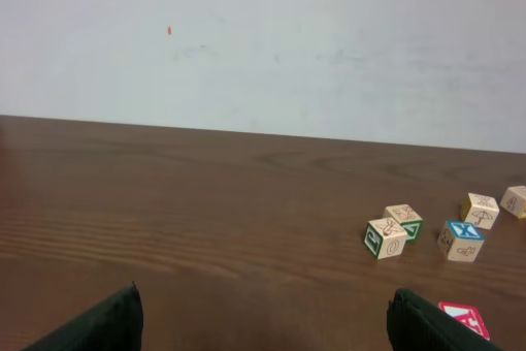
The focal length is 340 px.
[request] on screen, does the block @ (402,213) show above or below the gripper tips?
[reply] above
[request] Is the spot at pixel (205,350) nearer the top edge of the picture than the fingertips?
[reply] no
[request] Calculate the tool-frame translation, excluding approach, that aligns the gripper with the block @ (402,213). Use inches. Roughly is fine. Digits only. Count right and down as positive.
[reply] (6, 5)
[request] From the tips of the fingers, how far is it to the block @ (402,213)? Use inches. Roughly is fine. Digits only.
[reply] 12
